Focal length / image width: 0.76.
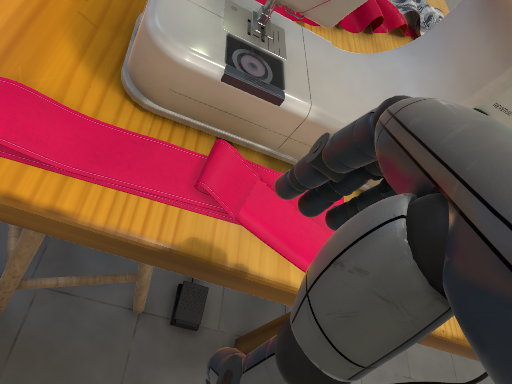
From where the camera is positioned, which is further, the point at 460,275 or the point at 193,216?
the point at 193,216

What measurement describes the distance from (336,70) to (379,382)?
3.825 ft

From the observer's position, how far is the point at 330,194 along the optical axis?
0.632ft

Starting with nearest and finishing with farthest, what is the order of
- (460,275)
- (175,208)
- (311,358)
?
(460,275)
(311,358)
(175,208)

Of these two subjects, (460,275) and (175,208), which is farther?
(175,208)

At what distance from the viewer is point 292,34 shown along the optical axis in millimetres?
337

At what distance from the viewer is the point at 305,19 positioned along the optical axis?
498 mm

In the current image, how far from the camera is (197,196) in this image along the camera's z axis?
27.1cm

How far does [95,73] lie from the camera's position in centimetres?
28.4

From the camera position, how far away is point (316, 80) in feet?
1.04

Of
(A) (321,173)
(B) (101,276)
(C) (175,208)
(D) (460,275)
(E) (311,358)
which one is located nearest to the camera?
(D) (460,275)

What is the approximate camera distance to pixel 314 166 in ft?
0.55

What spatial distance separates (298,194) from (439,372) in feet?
4.84

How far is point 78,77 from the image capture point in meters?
0.27

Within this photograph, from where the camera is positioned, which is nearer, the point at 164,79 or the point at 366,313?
the point at 366,313

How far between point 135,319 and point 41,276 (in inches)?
9.32

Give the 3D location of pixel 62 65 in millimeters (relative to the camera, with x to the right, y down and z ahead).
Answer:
(-135, -88, 273)

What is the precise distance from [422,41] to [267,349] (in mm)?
339

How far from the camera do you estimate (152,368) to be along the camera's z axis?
91.4 centimetres

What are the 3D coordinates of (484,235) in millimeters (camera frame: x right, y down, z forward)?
(38, 7, 65)

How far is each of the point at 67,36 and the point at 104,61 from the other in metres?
0.03

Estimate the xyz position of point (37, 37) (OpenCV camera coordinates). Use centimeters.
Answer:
(-15.4, -10.9, 27.4)
